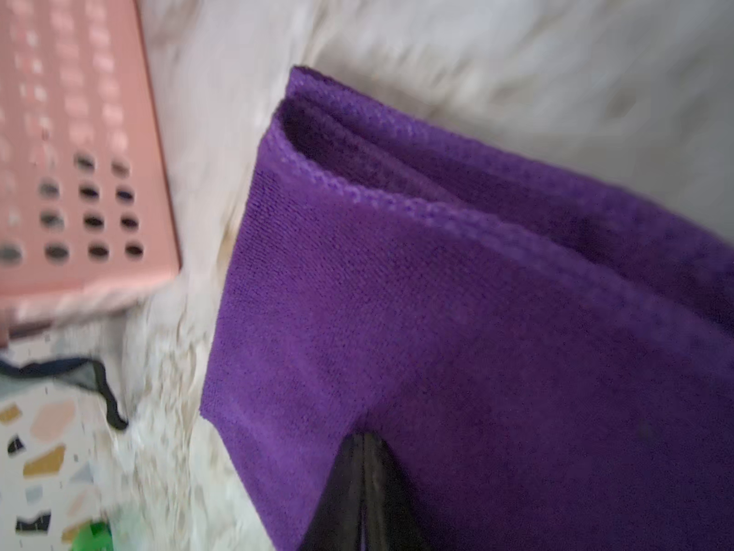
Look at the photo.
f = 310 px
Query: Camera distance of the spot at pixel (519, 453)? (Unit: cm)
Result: 7cm
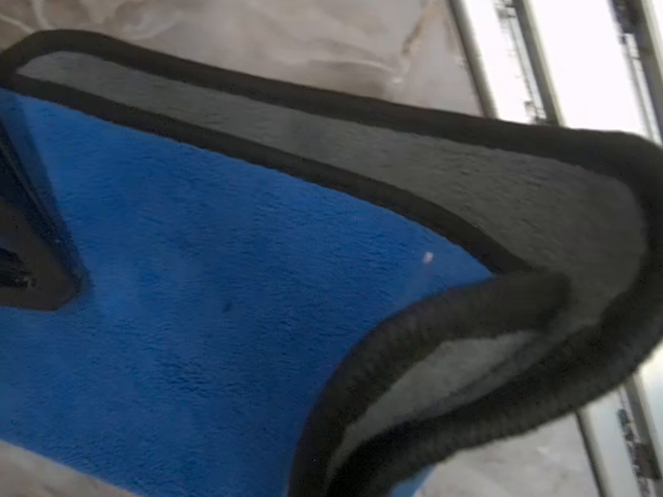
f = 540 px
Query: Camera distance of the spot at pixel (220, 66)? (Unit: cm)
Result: 19cm
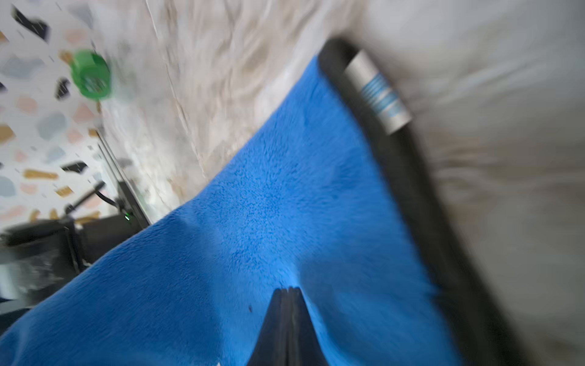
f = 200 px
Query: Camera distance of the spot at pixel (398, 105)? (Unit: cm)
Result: 7cm
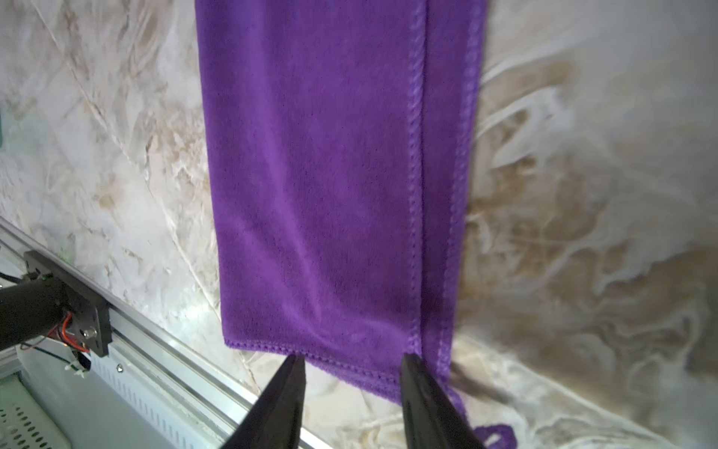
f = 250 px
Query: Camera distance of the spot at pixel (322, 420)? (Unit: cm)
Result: 17cm
